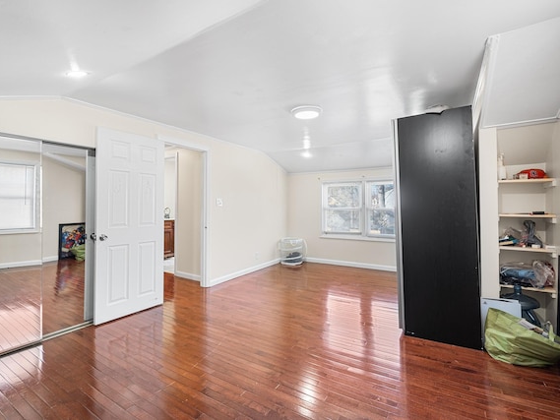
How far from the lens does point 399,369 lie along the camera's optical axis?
2219 mm

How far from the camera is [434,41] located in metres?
1.86

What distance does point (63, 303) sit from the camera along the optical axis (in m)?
3.41

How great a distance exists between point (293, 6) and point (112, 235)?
113 inches

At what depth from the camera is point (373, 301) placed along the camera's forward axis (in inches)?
150

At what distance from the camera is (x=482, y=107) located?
239 cm

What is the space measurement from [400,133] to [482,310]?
185 centimetres

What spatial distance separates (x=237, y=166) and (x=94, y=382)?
3721 mm

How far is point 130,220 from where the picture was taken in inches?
129

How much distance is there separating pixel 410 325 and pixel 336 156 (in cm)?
346

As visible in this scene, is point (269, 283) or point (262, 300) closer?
point (262, 300)

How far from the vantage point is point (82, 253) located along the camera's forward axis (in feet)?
10.5

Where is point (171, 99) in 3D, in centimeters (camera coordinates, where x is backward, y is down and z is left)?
(-282, -112, 110)

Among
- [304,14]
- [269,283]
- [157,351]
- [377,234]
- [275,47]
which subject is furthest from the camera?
[377,234]

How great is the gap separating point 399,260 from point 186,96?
2.69 m

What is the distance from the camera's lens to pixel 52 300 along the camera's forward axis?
3416 millimetres

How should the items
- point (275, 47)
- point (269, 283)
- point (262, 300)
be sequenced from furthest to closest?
point (269, 283) > point (262, 300) > point (275, 47)

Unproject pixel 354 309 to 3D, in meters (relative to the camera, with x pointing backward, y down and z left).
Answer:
(-3.52, 1.25, -0.94)

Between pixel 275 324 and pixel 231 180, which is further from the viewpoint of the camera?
pixel 231 180

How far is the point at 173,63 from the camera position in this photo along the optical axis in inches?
82.0

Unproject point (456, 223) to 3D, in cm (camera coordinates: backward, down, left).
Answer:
(-259, 13, -162)

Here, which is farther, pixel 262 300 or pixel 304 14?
pixel 262 300

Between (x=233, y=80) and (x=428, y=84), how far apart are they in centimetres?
173
